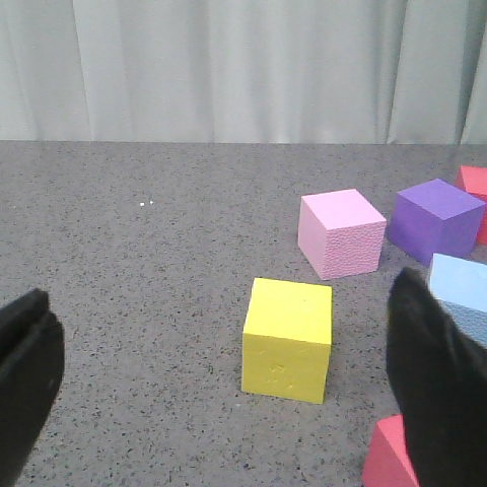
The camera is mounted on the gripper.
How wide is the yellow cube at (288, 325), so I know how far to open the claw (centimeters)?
Approximately 5.8 centimeters.
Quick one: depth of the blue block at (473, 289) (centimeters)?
Approximately 38.1 centimeters.
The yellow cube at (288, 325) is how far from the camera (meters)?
Approximately 0.344 meters.
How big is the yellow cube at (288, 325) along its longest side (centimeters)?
Approximately 8.2 centimeters.
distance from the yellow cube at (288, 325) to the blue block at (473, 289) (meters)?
Approximately 0.150 meters.
